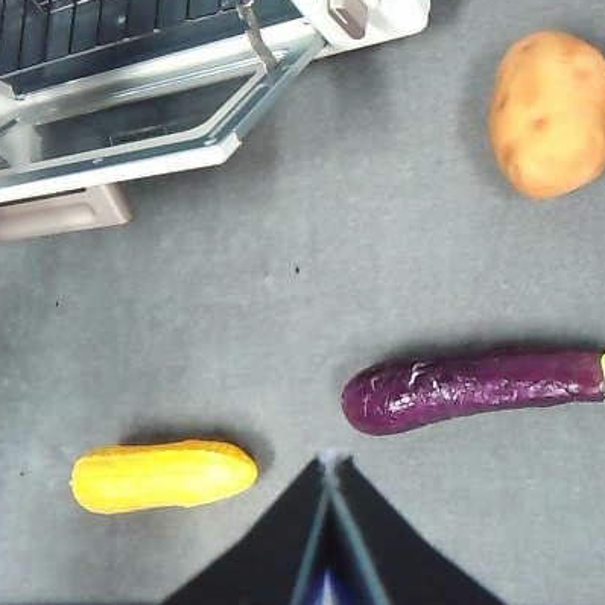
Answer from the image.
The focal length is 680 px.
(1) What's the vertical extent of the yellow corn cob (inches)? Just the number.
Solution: 2
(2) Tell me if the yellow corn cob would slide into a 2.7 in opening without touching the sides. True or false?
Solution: true
